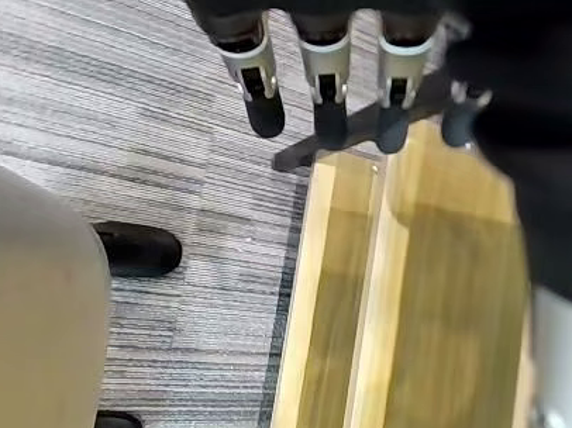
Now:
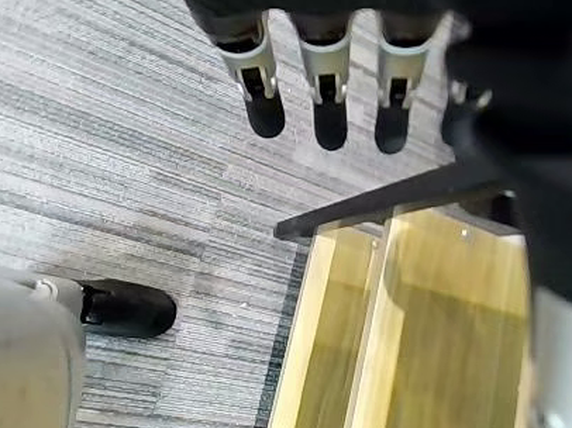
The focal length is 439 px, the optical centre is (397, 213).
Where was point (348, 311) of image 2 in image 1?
[353, 239]
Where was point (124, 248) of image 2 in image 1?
[121, 189]
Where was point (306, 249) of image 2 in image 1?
[306, 180]
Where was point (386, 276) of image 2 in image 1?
[389, 197]
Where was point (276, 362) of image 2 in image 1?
[286, 292]
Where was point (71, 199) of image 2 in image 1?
[58, 142]
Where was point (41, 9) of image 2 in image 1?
out of view
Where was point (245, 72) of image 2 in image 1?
on the gripper
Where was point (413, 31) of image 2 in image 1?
on the gripper
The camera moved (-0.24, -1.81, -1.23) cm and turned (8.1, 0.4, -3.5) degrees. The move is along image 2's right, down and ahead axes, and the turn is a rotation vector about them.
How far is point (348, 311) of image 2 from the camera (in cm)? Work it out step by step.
Same point in image 1: (353, 239)
Lens distortion: small
Without the rotation = (353, 239) rotated by (-8.1, -0.4, 3.5) degrees = (346, 299)
Parallax in y = 299 - 311 = -12 px
Pixels from centre = 299 - 213 = 86 px
Depth = (focal length · move down - pixels from centre · move ahead) / parallax = (439 · (-1.81) - 86 · (-1.23)) / (-12) = (-794.59 - (-105.78)) / (-12) = -688.81 / (-12) = 57.4 cm
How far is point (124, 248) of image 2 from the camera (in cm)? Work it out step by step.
Same point in image 1: (121, 189)
Lens distortion: small
Without the rotation = (121, 189) rotated by (-8.1, -0.4, 3.5) degrees = (117, 234)
Parallax in y = 234 - 248 = -14 px
Pixels from centre = 234 - 213 = 21 px
Depth = (focal length · move down - pixels from centre · move ahead) / parallax = (439 · (-1.81) - 21 · (-1.23)) / (-14) = (-794.59 - (-25.83)) / (-14) = -768.76 / (-14) = 54.9 cm
